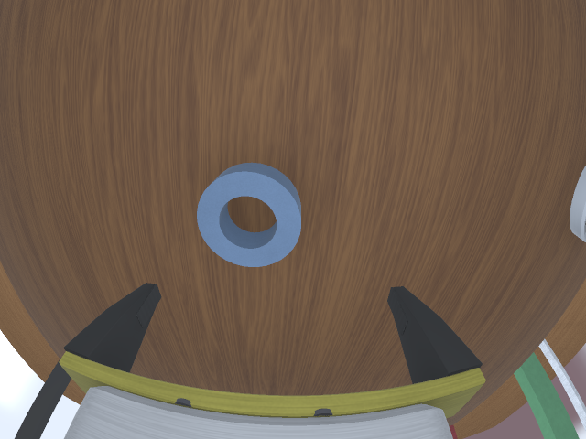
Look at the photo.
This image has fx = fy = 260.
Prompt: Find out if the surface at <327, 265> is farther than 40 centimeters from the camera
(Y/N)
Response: N

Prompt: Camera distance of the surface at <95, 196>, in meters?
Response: 0.153 meters

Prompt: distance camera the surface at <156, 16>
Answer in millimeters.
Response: 101 millimeters

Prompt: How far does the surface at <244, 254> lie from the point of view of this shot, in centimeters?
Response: 14.7 centimeters

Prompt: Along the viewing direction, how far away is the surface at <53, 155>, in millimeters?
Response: 137 millimeters

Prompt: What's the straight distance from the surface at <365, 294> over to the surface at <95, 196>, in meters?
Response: 0.217 meters

